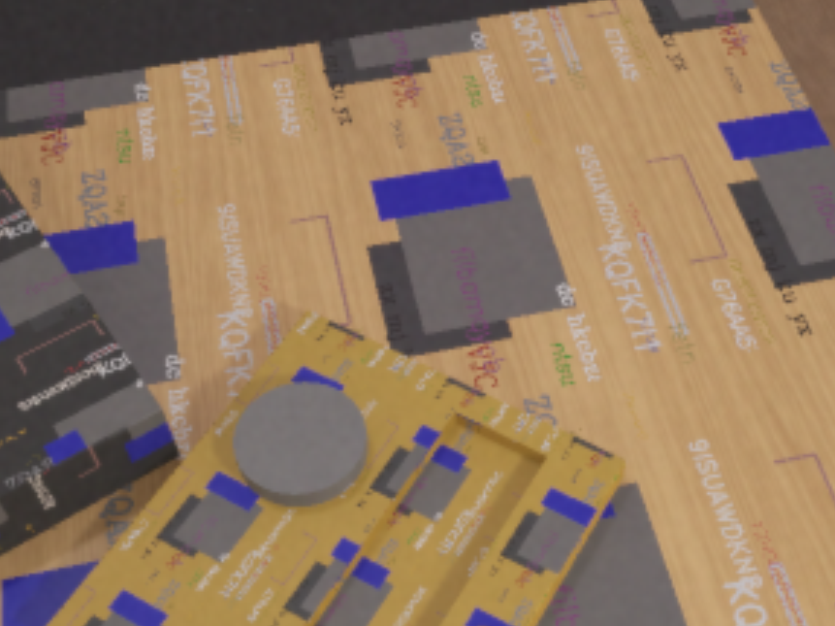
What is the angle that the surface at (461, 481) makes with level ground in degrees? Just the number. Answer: 0
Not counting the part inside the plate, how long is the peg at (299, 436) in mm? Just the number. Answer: 9
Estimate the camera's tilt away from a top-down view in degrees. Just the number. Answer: 38
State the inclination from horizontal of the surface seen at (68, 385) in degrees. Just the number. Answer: 0
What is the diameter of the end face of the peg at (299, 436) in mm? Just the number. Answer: 50
